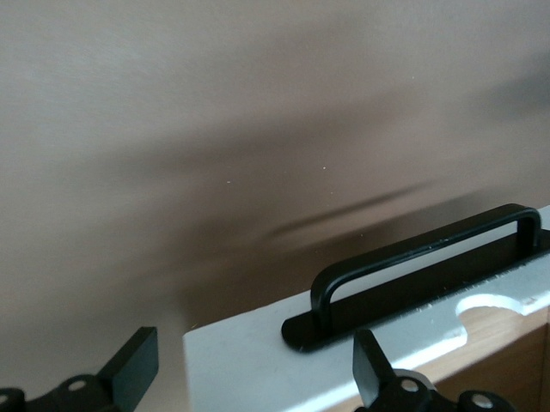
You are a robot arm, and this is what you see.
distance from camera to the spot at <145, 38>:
9.8 inches
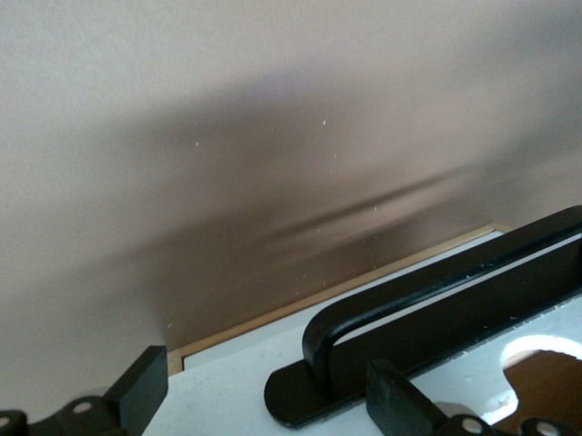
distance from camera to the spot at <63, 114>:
8.3 inches
